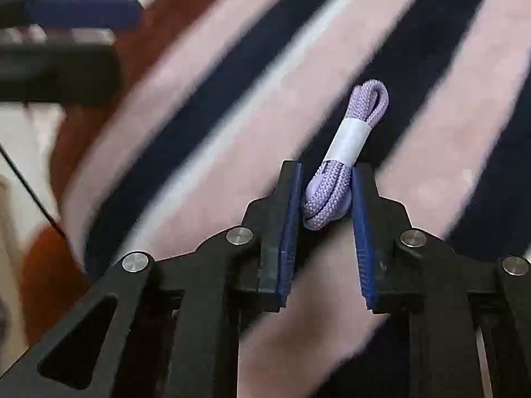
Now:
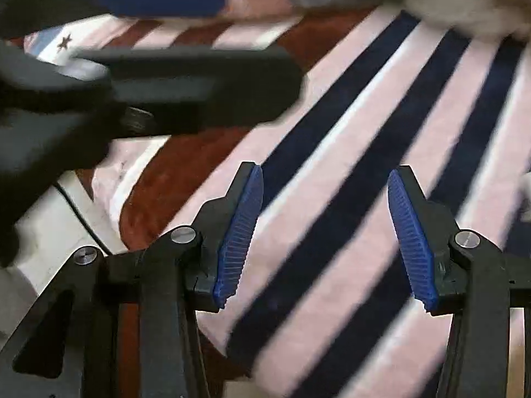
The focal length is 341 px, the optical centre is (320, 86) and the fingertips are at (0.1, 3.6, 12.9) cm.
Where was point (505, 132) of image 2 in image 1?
out of view
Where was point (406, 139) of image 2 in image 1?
[458, 25]
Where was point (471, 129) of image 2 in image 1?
out of view
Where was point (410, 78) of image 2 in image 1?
out of view
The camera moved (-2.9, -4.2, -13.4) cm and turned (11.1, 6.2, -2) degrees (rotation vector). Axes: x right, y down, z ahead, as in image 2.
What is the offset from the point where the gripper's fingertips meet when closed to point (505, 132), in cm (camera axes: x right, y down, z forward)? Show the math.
Same point in image 1: out of view, so can't triangulate
Depth by eye ≈ 28.2 cm
Right of the camera ≈ 17.3 cm
Down from the camera ≈ 4.2 cm
Offset = (right, down, depth) - fingertips = (17.3, 4.2, 28.2) - (0.1, 3.6, 12.9) = (17.2, 0.6, 15.3) cm
If I closed now, would that point be between the fingertips? no
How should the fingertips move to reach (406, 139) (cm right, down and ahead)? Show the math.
Same point in image 1: (458, 25)
Lens distortion: noticeable, but triangulation still works here
With the camera's turn undone = (458, 25) rotated by (-11.1, -6.2, 2) degrees = (416, 97)
Shift in y = 97 - 139 = -42 px
Pixels from centre = 97 - 86 = 11 px
Depth = (focal length * move down - pixels from centre * move ahead) / shift = (341 * (-4.2) - 11 * (-13.4)) / (-42) = (-1432.2 - (-147.4)) / (-42) = -1284.8 / (-42) = 30.6 cm
Right of the camera ≈ 7.9 cm
Down from the camera ≈ 4.9 cm
Offset = (right, down, depth) - fingertips = (7.9, 4.9, 30.6) - (0.1, 3.6, 12.9) = (7.8, 1.3, 17.7) cm
If I closed now, would that point be between the fingertips? no
